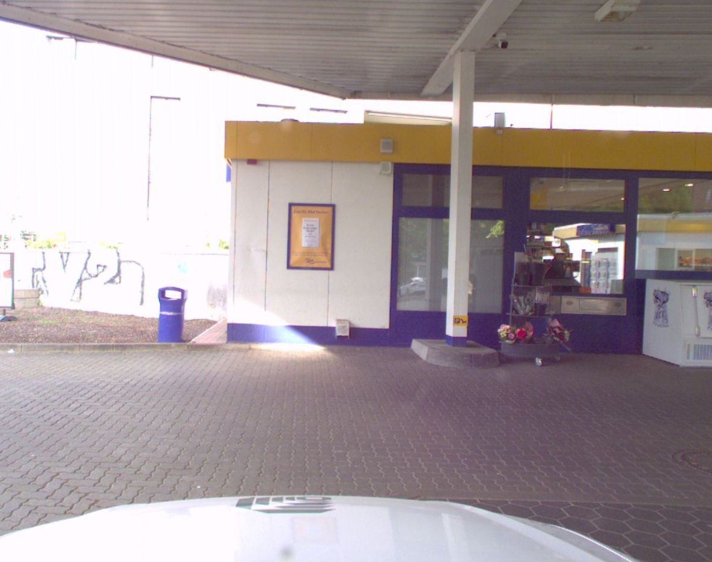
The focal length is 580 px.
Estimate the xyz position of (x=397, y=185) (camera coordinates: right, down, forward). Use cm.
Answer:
(60, -150, 948)

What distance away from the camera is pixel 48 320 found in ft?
40.1

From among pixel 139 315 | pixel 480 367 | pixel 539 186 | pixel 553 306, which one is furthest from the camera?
pixel 139 315

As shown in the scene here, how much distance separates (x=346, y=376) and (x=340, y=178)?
11.4 ft

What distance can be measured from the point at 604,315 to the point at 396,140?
429 cm

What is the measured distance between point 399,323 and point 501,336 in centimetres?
164

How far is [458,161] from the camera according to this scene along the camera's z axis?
8.65 m

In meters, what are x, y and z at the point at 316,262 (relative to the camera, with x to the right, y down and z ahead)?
(-0.67, -0.30, 9.34)

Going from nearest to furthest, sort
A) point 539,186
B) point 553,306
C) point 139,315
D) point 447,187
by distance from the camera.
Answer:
point 447,187, point 553,306, point 539,186, point 139,315

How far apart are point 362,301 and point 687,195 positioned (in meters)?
7.42

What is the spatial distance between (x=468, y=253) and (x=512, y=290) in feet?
3.85

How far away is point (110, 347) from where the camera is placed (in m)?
9.02

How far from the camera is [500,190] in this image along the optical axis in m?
9.73

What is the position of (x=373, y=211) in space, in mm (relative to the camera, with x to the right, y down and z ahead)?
(220, -1105, 9458)

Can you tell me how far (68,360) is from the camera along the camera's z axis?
8122 millimetres

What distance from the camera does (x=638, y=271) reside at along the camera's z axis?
994 centimetres

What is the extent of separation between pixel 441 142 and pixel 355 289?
267 centimetres

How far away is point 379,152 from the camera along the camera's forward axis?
9275mm

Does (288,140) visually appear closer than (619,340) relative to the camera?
Yes

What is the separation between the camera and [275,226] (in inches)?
364

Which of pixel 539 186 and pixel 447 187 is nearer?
pixel 447 187

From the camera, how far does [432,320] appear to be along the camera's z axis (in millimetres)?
9607

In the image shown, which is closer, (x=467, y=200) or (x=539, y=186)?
(x=467, y=200)
